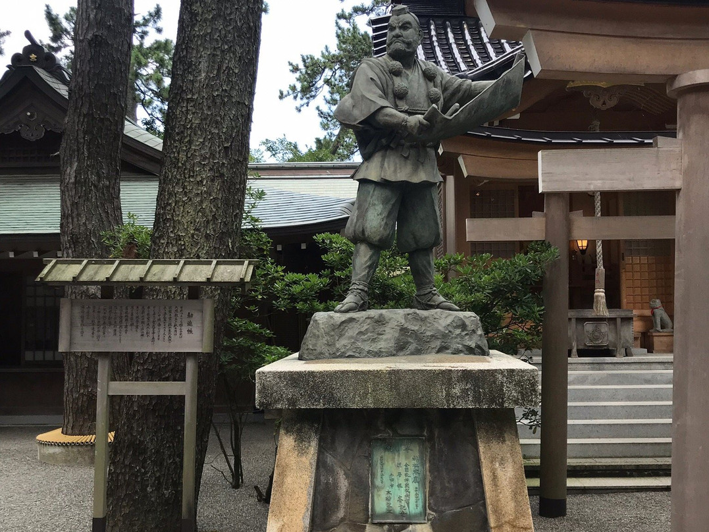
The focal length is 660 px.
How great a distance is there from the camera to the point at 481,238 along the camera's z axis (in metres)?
5.25

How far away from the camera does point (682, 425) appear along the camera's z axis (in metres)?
3.82

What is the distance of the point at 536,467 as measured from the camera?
253 inches

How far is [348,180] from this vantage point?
14391 millimetres

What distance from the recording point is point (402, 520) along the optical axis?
333 centimetres

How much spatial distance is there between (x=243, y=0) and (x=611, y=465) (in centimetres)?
541

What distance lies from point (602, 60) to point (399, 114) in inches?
55.6

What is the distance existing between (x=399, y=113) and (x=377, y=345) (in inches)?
52.1

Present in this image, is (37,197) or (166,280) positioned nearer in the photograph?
(166,280)

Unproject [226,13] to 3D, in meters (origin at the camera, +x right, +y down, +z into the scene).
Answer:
(-0.94, -1.85, 4.82)

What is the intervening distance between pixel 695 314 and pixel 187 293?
3.21 m

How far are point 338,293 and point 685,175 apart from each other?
2944mm

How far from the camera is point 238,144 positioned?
4887 millimetres

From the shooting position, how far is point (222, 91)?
481cm

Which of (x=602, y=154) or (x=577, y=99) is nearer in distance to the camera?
(x=602, y=154)

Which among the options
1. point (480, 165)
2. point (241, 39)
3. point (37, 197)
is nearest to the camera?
point (241, 39)

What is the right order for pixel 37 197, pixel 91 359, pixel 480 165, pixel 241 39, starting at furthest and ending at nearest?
pixel 37 197
pixel 480 165
pixel 91 359
pixel 241 39

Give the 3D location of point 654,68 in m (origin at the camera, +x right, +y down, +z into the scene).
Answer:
(1.85, -1.22, 4.06)

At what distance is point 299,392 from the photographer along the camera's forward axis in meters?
3.22

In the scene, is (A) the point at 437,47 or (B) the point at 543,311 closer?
(B) the point at 543,311

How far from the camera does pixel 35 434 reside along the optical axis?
9401 millimetres

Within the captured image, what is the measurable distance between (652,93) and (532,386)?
23.2 feet

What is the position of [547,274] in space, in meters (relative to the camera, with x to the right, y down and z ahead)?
(1.60, 0.07, 5.45)
